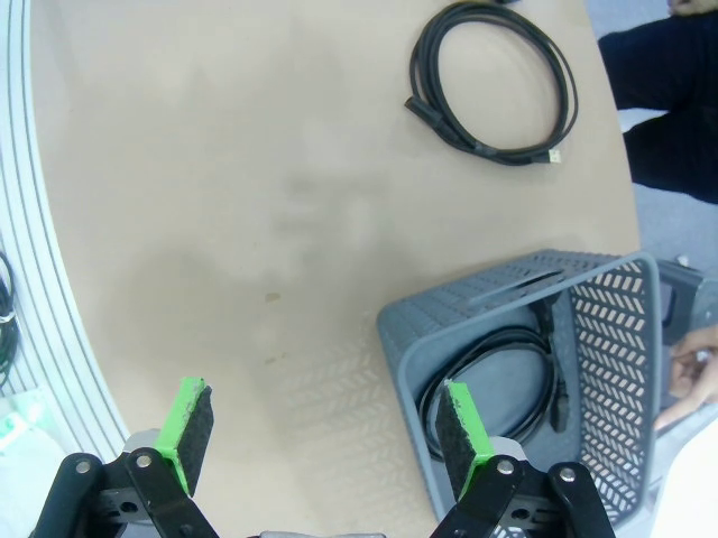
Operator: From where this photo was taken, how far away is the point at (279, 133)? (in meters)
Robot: 0.327 m
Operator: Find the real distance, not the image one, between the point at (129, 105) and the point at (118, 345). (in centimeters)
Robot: 22.0 cm
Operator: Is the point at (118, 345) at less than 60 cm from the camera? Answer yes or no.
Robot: yes
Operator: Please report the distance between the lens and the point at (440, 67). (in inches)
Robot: 13.2 in
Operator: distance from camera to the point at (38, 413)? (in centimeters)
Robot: 32.9 cm
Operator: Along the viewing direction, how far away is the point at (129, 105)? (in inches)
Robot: 11.9 in
